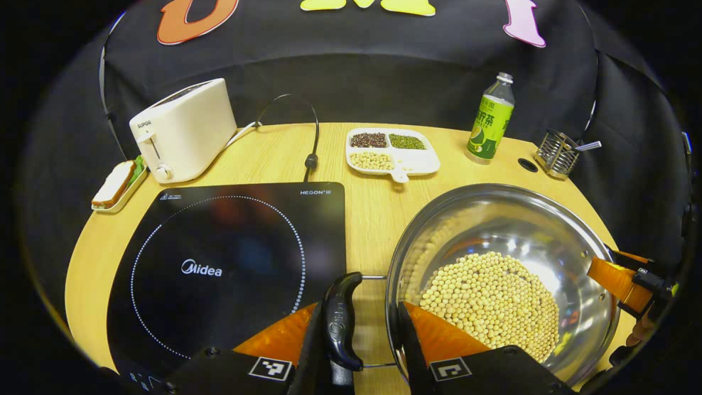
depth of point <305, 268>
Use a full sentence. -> From where the picture was taken, point <305, 268> is about 170 millimeters away.
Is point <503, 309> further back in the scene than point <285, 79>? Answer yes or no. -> no
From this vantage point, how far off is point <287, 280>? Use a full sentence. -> The picture puts point <287, 280> at a depth of 160 millimeters.
